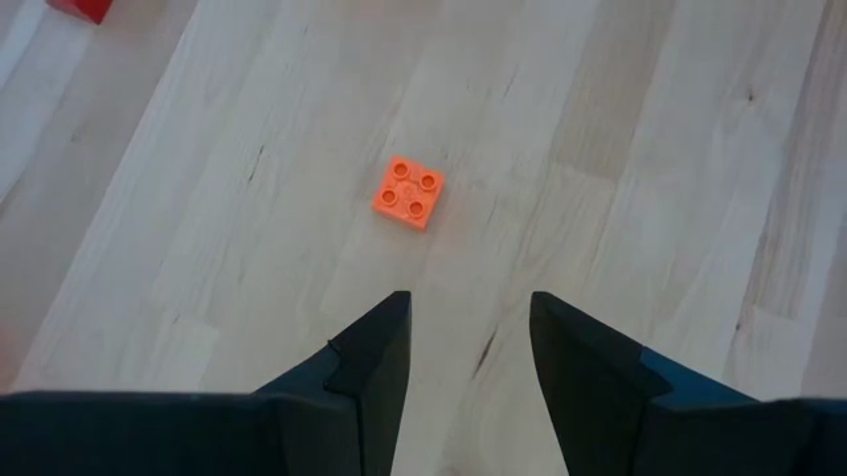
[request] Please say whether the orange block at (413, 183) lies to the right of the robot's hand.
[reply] nope
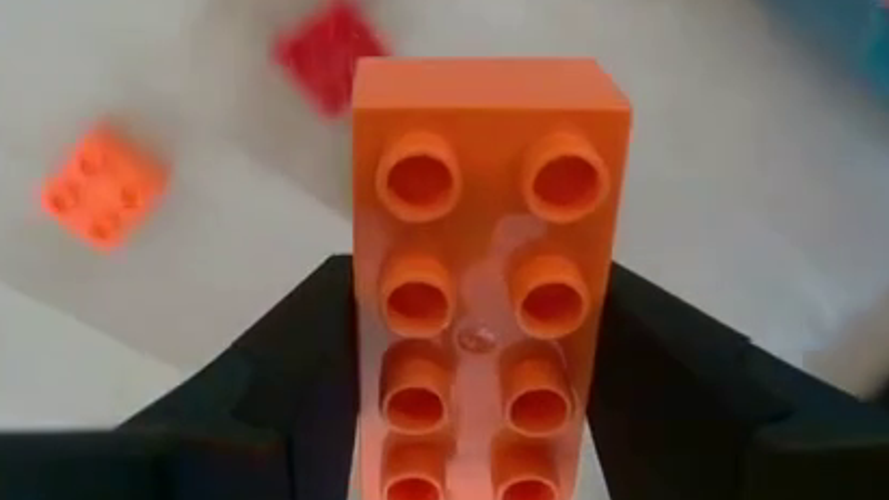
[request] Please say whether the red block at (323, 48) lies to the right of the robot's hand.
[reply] nope
